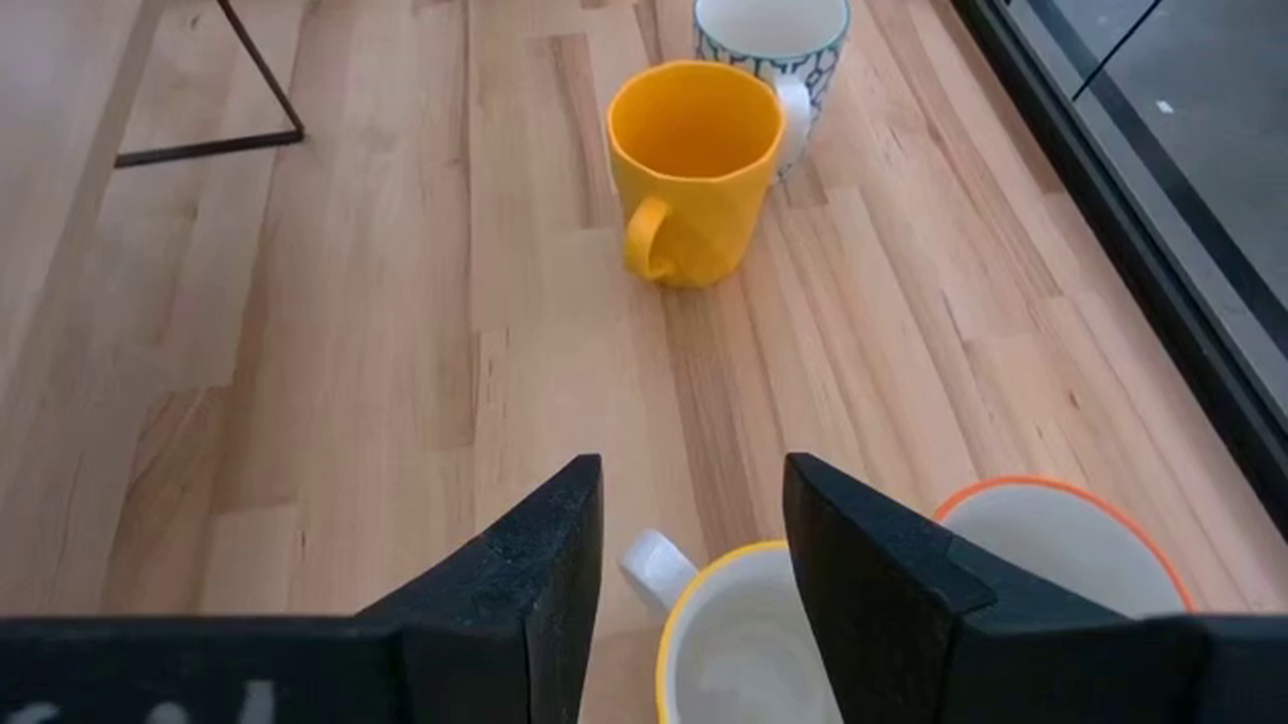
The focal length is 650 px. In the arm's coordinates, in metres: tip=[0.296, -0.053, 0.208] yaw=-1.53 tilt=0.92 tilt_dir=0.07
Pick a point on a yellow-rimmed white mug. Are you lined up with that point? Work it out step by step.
Yellow-rimmed white mug: pixel (739, 662)
Spot straight below the gripper: (691, 611)
Gap right in the picture: about 0.020 m
Gap up in the picture: about -0.008 m
Picture right, in the arm's axes = (cos(yaw), sin(yaw)) = (cos(-1.53), sin(-1.53)) = (0.041, -0.999)
Picture up, in the arm's axes = (-sin(yaw), cos(yaw)) = (0.999, 0.041)
Move = gap right * picture right + gap up * picture up = 0.020 * (0.041, -0.999) + (-0.008) * (0.999, 0.041) = (-0.007, -0.020) m
Goal = tip + move = (0.296, -0.053) + (-0.007, -0.020) = (0.289, -0.073) m
Length of the move = sqrt((-0.007)^2 + (-0.020)^2) = 0.021 m
Lined up (within 0.02 m)? 0.021 >= 0.02, so no
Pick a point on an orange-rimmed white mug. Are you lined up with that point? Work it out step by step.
Orange-rimmed white mug: pixel (1027, 515)
Spot straight below the gripper: (691, 611)
Gap right in the picture: about 0.118 m
Gap up in the picture: about 0.032 m
Picture right, in the arm's axes = (cos(yaw), sin(yaw)) = (cos(-1.53), sin(-1.53)) = (0.041, -0.999)
Picture up, in the arm's axes = (-sin(yaw), cos(yaw)) = (0.999, 0.041)
Move = gap right * picture right + gap up * picture up = 0.118 * (0.041, -0.999) + 0.032 * (0.999, 0.041) = (0.037, -0.117) m
Goal = tip + move = (0.296, -0.053) + (0.037, -0.117) = (0.333, -0.170) m
Length of the move = sqrt(0.037^2 + (-0.117)^2) = 0.123 m
Lined up (within 0.02 m)? 0.123 >= 0.02, so no
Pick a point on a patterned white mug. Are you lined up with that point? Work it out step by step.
Patterned white mug: pixel (771, 37)
Spot straight below the gripper: (691, 611)
Gap right in the picture: about 0.054 m
Gap up in the picture: about 0.297 m
Picture right, in the arm's axes = (cos(yaw), sin(yaw)) = (cos(-1.53), sin(-1.53)) = (0.041, -0.999)
Picture up, in the arm's axes = (-sin(yaw), cos(yaw)) = (0.999, 0.041)
Move = gap right * picture right + gap up * picture up = 0.054 * (0.041, -0.999) + 0.297 * (0.999, 0.041) = (0.299, -0.042) m
Goal = tip + move = (0.296, -0.053) + (0.299, -0.042) = (0.595, -0.095) m
Length of the move = sqrt(0.299^2 + (-0.042)^2) = 0.302 m
Lined up (within 0.02 m)? 0.302 >= 0.02, so no
